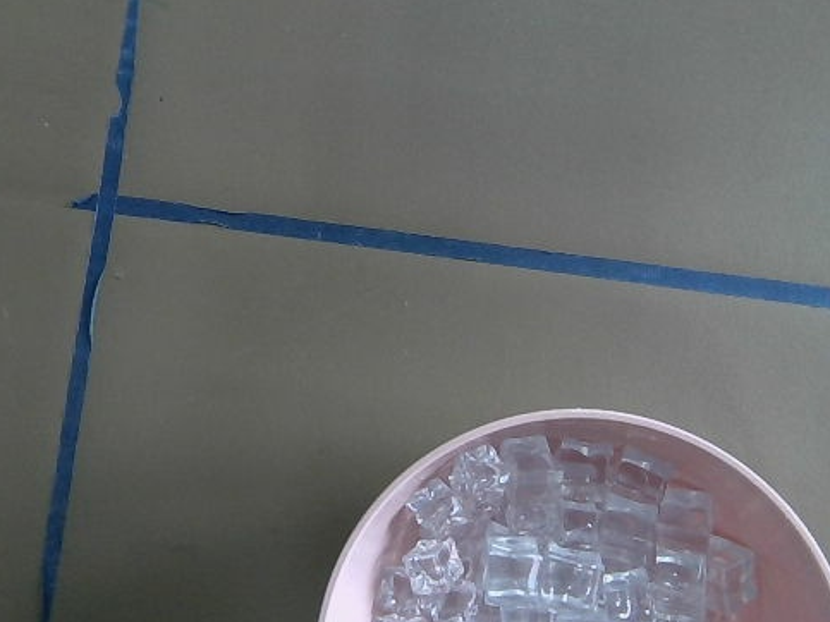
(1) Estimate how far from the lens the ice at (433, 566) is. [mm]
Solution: The ice at (433, 566) sits about 347 millimetres away.
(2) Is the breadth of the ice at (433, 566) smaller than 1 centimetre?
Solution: No.
